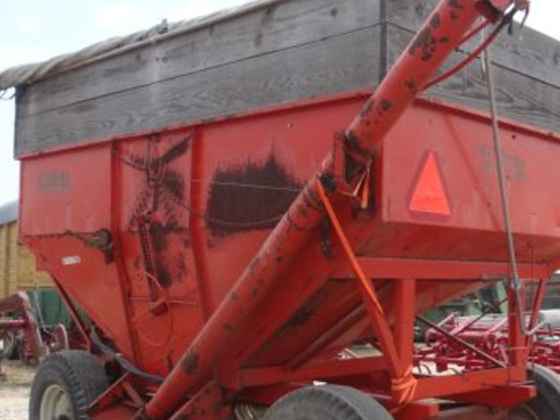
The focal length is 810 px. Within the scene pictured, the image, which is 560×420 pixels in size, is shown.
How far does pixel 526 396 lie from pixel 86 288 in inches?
119

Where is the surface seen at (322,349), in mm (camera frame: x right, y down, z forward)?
(248, 826, 4736)

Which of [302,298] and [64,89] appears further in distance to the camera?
[64,89]

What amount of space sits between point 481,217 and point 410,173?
0.58 meters

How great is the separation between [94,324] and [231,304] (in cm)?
212

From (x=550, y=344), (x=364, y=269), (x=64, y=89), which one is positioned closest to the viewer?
(x=364, y=269)

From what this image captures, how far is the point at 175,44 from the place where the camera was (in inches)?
190

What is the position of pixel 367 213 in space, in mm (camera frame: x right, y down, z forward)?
(392, 18, 3611)

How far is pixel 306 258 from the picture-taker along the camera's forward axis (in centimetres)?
392

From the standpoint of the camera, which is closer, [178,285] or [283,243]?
[283,243]

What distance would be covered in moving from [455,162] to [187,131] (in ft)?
5.24

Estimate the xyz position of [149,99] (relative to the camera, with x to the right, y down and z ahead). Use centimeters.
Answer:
(-77, -66, 497)

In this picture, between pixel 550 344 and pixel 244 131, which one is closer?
pixel 244 131

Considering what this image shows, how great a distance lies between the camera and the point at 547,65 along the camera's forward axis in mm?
4436

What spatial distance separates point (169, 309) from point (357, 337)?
45.3 inches

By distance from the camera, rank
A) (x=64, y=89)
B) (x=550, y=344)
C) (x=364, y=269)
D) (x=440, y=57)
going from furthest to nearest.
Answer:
(x=550, y=344), (x=64, y=89), (x=364, y=269), (x=440, y=57)

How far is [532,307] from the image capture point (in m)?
4.75

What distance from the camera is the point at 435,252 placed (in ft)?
13.3

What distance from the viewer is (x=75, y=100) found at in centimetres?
559

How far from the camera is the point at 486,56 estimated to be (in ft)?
12.3

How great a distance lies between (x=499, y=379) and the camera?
14.1 ft

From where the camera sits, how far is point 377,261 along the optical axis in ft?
12.6

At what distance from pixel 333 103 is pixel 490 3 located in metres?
1.03
